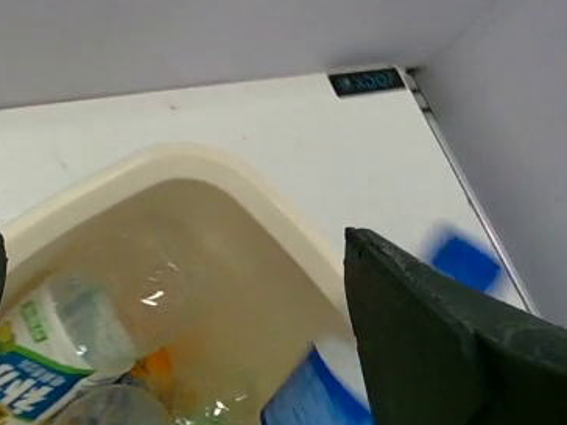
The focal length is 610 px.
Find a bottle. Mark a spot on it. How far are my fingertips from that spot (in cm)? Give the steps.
Where the fingertips would meet: at (171, 239), depth ≈ 14.9 cm
Bottle: at (114, 305), depth ≈ 33.3 cm
Forward = object depth - fingertip depth = 33.3 - 14.9 = 18.4 cm
Right of the fingertips ≈ -3.8 cm
Down from the fingertips ≈ 5.7 cm
Distance = √(forward² + right² + down²) = √(18.4² + (-3.8)² + 5.7²) = 19.6 cm
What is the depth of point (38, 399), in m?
0.31
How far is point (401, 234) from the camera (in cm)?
65.3
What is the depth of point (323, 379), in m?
0.30
